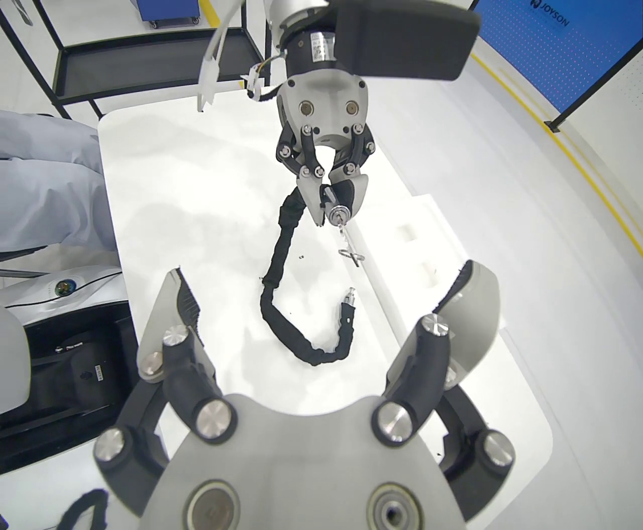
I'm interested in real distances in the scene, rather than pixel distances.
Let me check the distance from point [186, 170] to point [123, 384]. About 59.9cm.
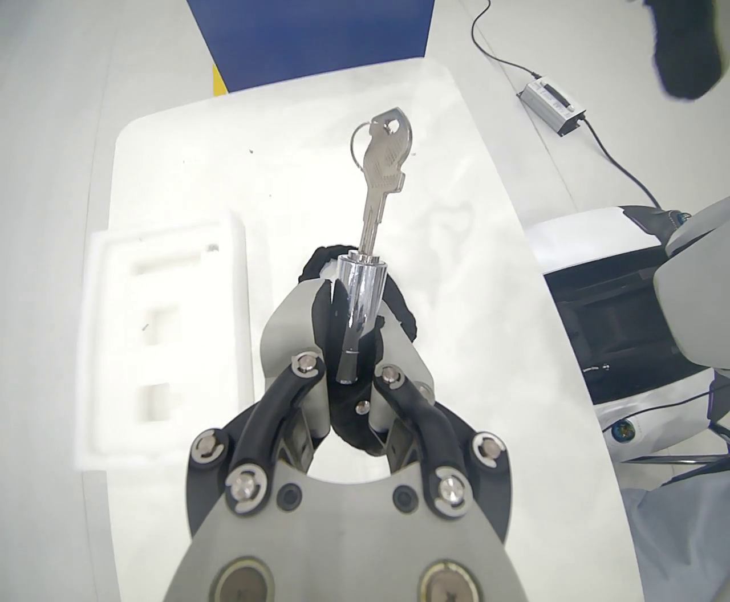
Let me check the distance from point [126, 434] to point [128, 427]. About 0.8cm.
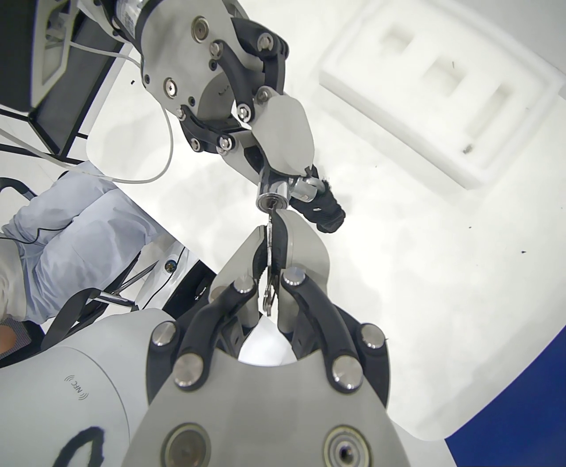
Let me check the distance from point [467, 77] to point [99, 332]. About 69.0cm.
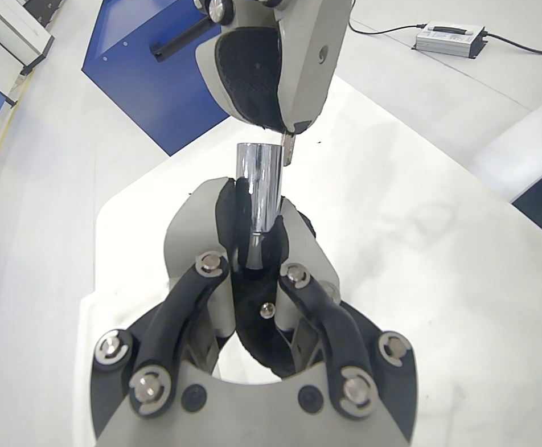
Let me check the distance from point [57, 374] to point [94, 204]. About 98.7cm.
